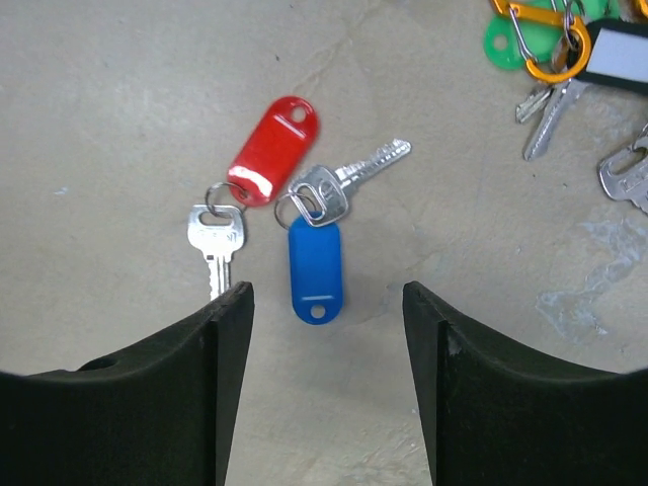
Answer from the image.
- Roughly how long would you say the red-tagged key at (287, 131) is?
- Around 0.048 m
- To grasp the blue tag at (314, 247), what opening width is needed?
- Around 0.022 m
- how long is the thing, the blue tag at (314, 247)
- Around 0.042 m
